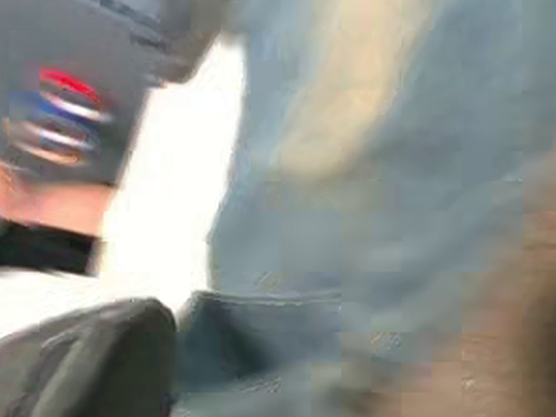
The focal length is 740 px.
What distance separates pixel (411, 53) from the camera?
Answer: 20.3cm
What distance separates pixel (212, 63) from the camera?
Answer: 61.0cm
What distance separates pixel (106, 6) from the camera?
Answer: 87.8cm
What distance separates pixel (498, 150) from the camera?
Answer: 14.7cm
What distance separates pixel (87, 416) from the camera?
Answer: 7.0cm
